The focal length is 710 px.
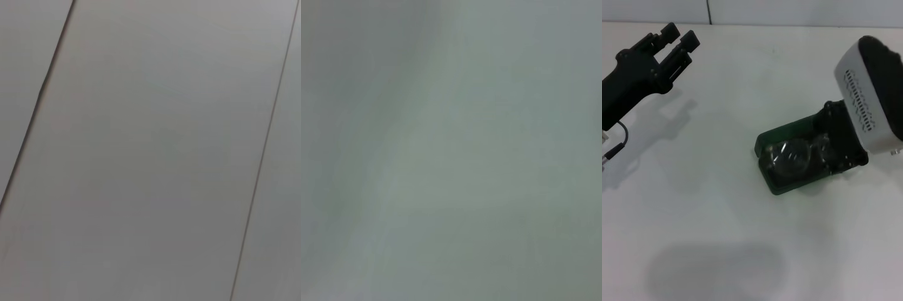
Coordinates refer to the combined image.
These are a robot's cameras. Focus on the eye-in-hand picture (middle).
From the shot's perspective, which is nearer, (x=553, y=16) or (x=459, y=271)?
(x=459, y=271)

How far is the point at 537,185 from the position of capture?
0.292 metres

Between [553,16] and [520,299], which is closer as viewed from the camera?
[520,299]

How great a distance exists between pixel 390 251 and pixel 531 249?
5.6 cm

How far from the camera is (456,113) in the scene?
29.8 centimetres

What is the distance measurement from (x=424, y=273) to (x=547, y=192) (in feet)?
0.212

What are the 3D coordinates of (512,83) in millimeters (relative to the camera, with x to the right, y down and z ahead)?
(26, -29, 313)

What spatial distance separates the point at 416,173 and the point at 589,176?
0.246 feet

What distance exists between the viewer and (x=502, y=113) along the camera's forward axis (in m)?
0.304

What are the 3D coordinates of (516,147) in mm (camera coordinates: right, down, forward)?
(27, -1, 298)

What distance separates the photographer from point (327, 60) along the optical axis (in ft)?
0.959

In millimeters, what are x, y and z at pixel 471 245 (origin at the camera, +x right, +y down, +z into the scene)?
(7, 36, 271)

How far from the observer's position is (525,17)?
13.08 inches

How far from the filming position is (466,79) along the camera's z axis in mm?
307

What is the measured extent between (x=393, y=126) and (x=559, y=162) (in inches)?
2.81

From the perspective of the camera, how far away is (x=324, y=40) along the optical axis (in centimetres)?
29.6

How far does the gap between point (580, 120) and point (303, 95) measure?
0.388 feet

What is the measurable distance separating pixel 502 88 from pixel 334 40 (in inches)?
2.88

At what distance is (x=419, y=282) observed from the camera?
0.259m

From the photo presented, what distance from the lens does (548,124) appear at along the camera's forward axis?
12.10 inches
